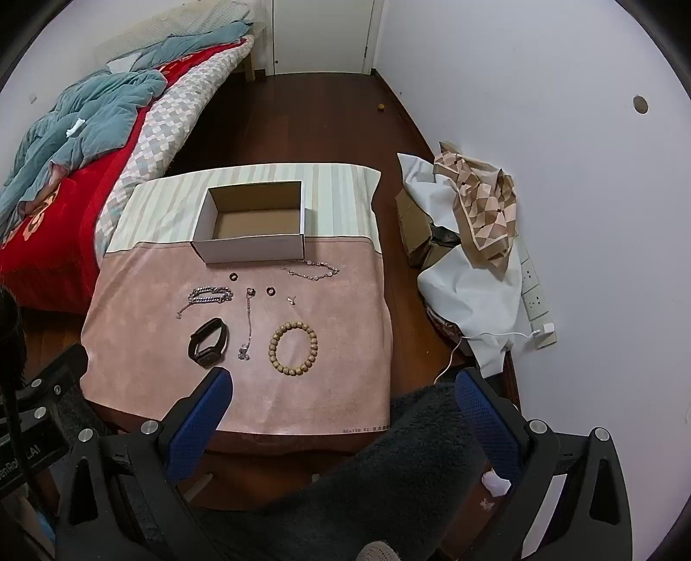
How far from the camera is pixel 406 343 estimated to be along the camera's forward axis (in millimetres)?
858

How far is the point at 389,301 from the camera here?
915 millimetres

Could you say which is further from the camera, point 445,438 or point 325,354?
point 325,354

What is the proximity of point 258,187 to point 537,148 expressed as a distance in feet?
2.49

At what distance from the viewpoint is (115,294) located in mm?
374

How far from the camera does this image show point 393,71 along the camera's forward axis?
1.40m

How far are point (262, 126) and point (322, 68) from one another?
112.0cm

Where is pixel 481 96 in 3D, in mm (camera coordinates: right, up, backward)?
(518, 740, -691)

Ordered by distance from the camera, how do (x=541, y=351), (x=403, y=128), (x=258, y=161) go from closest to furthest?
(x=541, y=351), (x=258, y=161), (x=403, y=128)

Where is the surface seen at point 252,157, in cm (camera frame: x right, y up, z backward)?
(-46.0, 69.0, -117.3)

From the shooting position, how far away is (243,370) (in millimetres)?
359

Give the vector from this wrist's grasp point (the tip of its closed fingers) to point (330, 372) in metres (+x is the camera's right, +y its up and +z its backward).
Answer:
(-0.019, -0.077, -0.242)

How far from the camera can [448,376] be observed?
0.81 metres

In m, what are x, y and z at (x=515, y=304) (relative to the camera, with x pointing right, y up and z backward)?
(0.530, -0.035, -0.696)

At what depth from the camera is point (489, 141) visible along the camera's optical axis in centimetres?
73.9

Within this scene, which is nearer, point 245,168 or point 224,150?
point 245,168

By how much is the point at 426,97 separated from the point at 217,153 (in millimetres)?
1169

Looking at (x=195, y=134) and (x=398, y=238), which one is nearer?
(x=398, y=238)

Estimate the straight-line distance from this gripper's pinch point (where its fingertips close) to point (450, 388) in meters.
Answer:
0.26

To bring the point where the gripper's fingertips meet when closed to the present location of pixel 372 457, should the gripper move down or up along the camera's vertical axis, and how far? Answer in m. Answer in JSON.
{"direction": "down", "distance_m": 0.149}

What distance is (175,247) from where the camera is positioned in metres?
0.43

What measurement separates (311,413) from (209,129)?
1.70 m

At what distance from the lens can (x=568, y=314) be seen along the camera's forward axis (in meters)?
0.53

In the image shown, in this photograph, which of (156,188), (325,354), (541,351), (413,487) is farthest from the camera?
(541,351)

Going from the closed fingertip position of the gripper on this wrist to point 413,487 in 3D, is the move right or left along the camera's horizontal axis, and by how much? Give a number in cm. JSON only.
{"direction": "right", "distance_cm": 7.5}

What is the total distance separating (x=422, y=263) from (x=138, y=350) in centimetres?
88.1

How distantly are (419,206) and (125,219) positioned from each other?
0.87 meters
